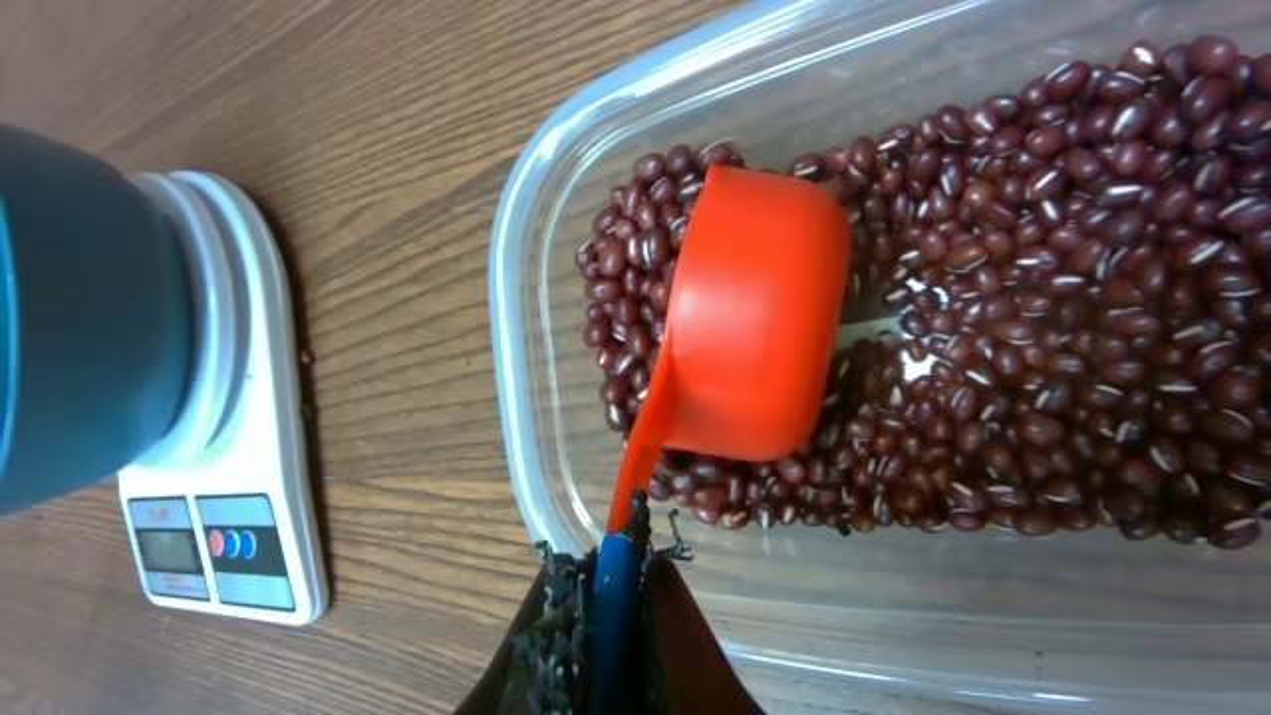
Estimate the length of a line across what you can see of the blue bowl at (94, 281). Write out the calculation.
Actual span ≈ 12.9 cm
Edge pixels: (96, 159), (96, 479)
Span in the image = 479 - 159 = 320 px
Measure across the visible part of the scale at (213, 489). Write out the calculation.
Actual span ≈ 21.1 cm
Edge pixels: (175, 174), (233, 615)
Span in the image = √((233 - 175)² + (615 - 174)²) = 445 px
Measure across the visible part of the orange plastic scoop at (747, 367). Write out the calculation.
Actual span ≈ 3.3 cm
Edge pixels: (662, 344), (823, 388)
Span in the image = √((823 - 662)² + (388 - 344)²) = 167 px
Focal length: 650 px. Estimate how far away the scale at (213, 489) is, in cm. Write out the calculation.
Distance = focal length · actual span / span in the image = 650 · 21.1 / 445 = 30.8 cm
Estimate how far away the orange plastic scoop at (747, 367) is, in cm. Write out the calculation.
Distance = focal length · actual span / span in the image = 650 · 3.3 / 167 = 12.8 cm
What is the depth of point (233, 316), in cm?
27.7
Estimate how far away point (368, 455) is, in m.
0.280
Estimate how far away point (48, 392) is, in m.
0.221
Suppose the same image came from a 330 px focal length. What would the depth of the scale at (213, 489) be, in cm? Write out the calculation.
Distance = focal length · actual span / span in the image = 330 · 21.1 / 445 = 15.6 cm
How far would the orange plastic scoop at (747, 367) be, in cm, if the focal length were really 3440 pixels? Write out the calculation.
Distance = focal length · actual span / span in the image = 3440 · 3.3 / 167 = 68.0 cm
